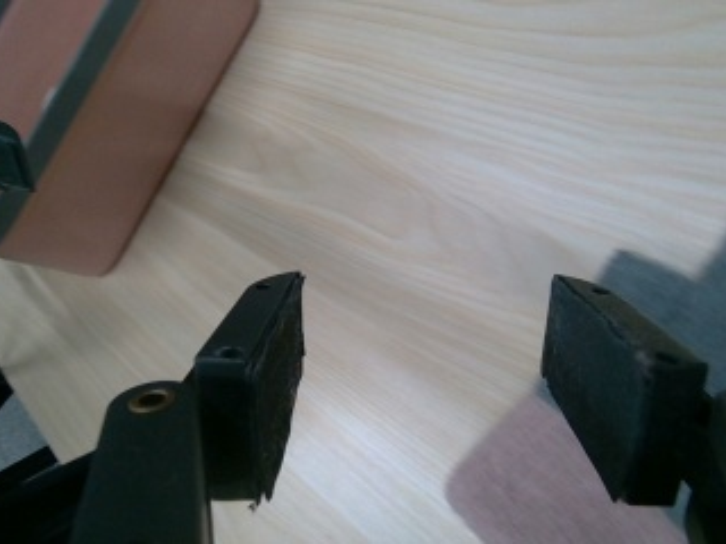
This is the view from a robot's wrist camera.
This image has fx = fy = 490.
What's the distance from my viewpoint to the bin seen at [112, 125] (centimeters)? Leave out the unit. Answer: 31.4
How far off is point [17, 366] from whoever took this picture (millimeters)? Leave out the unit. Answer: 397
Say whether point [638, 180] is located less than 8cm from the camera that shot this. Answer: No.
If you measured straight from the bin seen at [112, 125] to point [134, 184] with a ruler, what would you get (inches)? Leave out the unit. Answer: 1.7
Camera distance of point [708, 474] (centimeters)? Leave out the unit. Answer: 6.3
